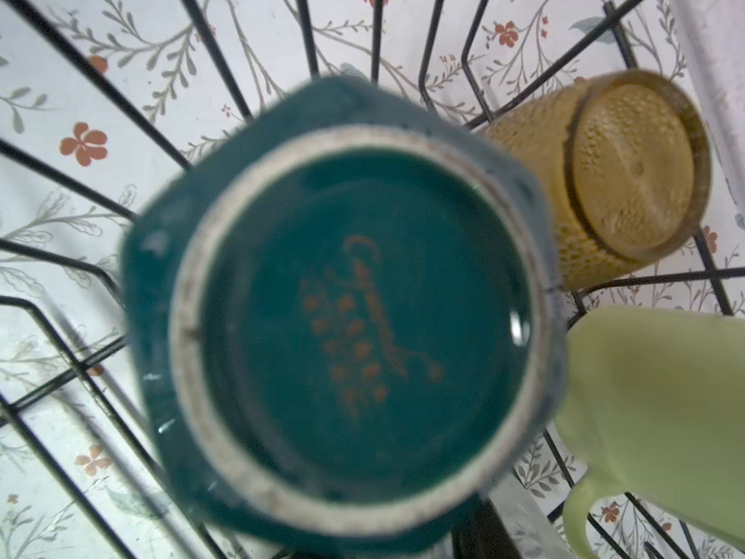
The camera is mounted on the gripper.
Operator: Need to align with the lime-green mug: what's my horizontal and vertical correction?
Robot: right 0.102 meters; up 0.002 meters
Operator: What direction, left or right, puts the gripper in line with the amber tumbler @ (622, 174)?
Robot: right
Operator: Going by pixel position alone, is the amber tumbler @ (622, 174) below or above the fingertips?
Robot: above
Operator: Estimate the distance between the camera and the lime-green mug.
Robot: 0.114 meters
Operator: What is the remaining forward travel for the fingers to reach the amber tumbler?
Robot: 0.038 meters
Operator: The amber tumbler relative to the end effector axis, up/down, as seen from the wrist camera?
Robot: up 0.072 meters
